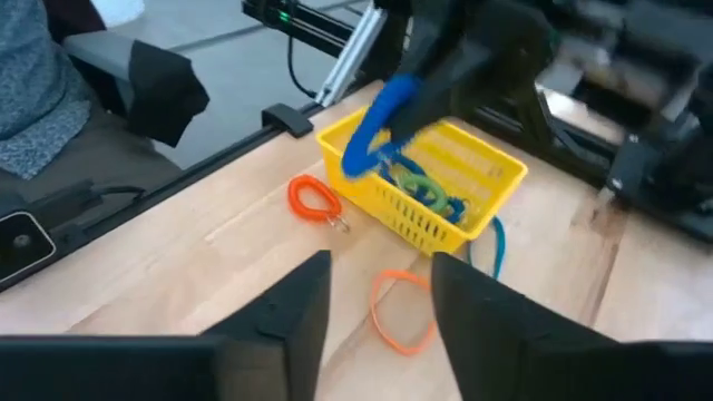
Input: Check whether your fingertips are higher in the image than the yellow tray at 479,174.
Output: No.
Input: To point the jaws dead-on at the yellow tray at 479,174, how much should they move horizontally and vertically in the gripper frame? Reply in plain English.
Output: It's 10.5 centimetres right and 3.7 centimetres down.
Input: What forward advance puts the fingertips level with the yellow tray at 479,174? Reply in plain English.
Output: 22.6 centimetres forward.
